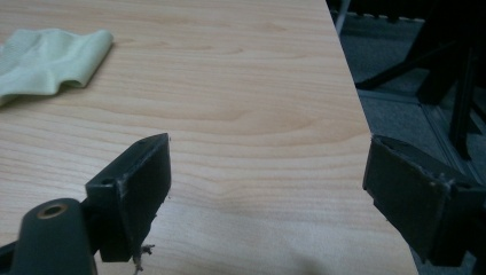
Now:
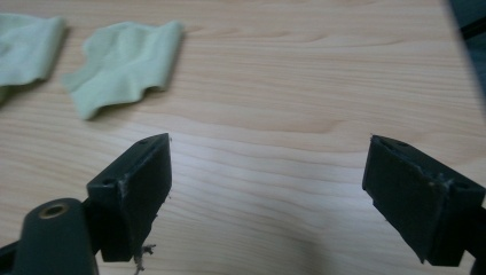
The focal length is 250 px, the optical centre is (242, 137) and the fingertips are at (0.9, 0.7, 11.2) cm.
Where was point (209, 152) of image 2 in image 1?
[122, 137]
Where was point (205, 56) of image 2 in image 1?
[131, 62]
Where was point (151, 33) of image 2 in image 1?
[79, 39]
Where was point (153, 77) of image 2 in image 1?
[72, 72]
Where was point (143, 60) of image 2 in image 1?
[66, 60]
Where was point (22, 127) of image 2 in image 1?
out of view
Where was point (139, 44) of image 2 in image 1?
[63, 47]
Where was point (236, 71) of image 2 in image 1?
[159, 74]
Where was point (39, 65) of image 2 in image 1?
out of view
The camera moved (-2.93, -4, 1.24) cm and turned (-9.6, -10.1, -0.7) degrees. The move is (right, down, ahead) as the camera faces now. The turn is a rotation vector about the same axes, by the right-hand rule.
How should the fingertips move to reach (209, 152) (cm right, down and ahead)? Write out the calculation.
Match in image 1: (122, 137)
Lens distortion: small
With the camera's turn undone = (122, 137) rotated by (9.6, 10.1, 0.7) degrees = (172, 95)
Disparity in y = 95 - 152 = -57 px
Pixels from centre = 95 - 137 = -42 px
Depth = (focal length * move down - pixels from centre * move ahead) / disparity = (250 * (-4) - (-42) * 1.24) / (-57) = (-1000 - (-52.08)) / (-57) = -947.92 / (-57) = 16.6 cm
Right of the camera = (x - centre x) * depth / focal length = (209 - 242) * 16.6 / 250 = -2.2 cm
Down from the camera = (y - centre y) * depth / focal length = (152 - 137) * 16.6 / 250 = 1.0 cm
From the fingertips = (right, down, depth) - fingertips = (-2.2, 1.0, 16.6) - (0.9, 0.7, 11.2) = (-3.1, 0.3, 5.4) cm
Between the fingers? no
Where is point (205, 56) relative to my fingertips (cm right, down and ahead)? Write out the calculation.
Match in image 1: (131, 62)
Lens distortion: small
With the camera's turn undone = (131, 62) rotated by (9.6, 10.1, 0.7) degrees = (176, 19)
Disparity in y = 19 - 56 = -37 px
Pixels from centre = 19 - 137 = -118 px
Depth = (focal length * move down - pixels from centre * move ahead) / disparity = (250 * (-4) - (-118) * 1.24) / (-37) = (-1000 - (-146.32)) / (-37) = -853.68 / (-37) = 23.1 cm
Right of the camera = (x - centre x) * depth / focal length = (205 - 242) * 23.1 / 250 = -3.4 cm
Down from the camera = (y - centre y) * depth / focal length = (56 - 137) * 23.1 / 250 = -7.5 cm
From the fingertips = (right, down, depth) - fingertips = (-3.4, -7.5, 23.1) - (0.9, 0.7, 11.2) = (-4.3, -8.2, 11.9) cm
Between the fingers? no
